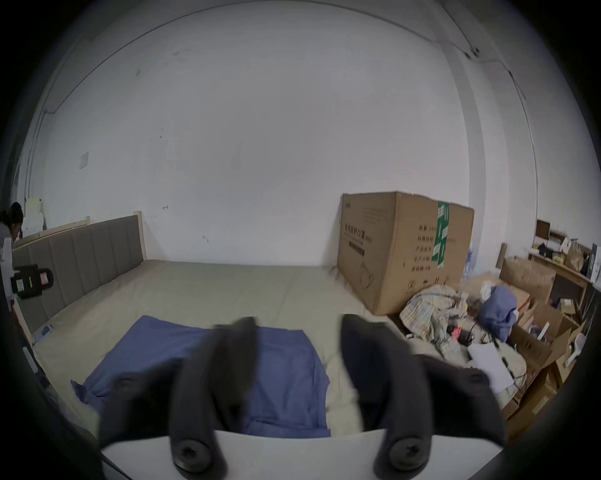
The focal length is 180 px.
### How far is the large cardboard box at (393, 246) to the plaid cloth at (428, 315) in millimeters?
295 mm

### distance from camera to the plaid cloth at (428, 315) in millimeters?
Estimated at 503 mm.

